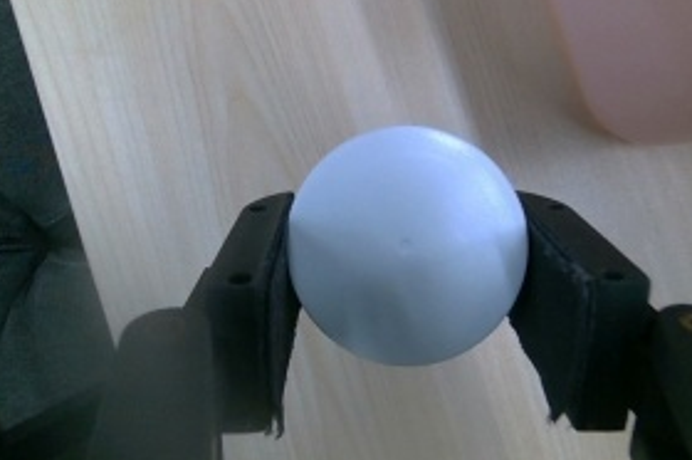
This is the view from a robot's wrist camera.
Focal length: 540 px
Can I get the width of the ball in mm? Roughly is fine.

Just about 38 mm.

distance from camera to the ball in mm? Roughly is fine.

It's roughly 80 mm from the lens.

